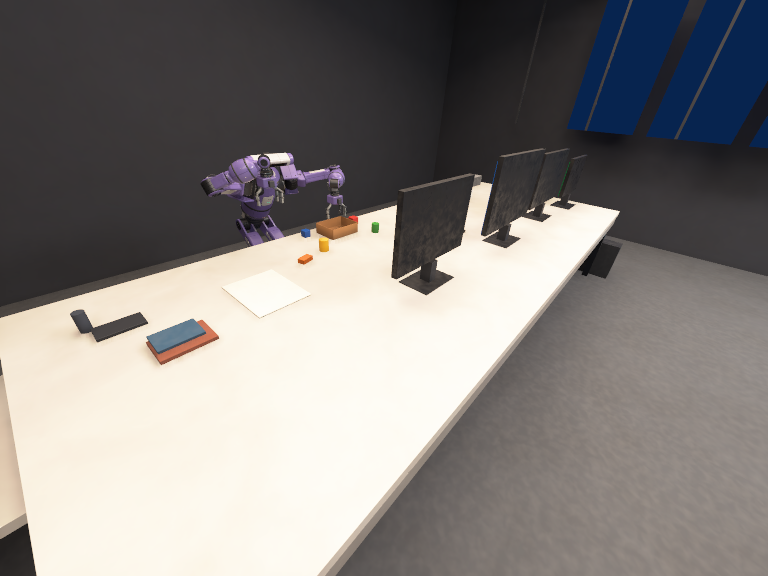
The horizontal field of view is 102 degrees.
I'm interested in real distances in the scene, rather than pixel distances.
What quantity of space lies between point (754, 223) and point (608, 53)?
9.271ft

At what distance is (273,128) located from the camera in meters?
3.743

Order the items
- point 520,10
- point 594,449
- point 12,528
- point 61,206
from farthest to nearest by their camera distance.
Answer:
1. point 520,10
2. point 61,206
3. point 594,449
4. point 12,528

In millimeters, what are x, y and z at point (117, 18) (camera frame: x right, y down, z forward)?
(-2116, -2140, 2485)

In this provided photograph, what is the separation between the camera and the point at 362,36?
13.667ft

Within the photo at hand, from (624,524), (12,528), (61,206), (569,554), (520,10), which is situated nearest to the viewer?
(12,528)

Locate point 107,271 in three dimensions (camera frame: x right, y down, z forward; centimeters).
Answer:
(-270.3, -16.1, 305.9)

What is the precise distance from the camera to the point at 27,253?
2.605 metres

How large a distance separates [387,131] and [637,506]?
529.3 cm

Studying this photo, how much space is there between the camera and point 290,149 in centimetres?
400.8

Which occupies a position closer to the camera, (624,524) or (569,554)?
(569,554)

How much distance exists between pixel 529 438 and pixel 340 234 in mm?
1819

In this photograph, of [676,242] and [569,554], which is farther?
[676,242]

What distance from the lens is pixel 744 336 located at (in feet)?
9.394

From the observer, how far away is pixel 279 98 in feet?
12.017

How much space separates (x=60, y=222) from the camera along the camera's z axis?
2.682 m

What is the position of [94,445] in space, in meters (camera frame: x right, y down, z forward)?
(-0.845, 0.460, 0.914)

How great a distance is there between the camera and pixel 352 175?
195.44 inches

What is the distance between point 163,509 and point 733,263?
20.705ft

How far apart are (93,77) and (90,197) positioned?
3.153 ft

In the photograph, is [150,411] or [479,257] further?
[479,257]

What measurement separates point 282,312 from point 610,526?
6.105 feet

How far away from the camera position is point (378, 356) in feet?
4.259
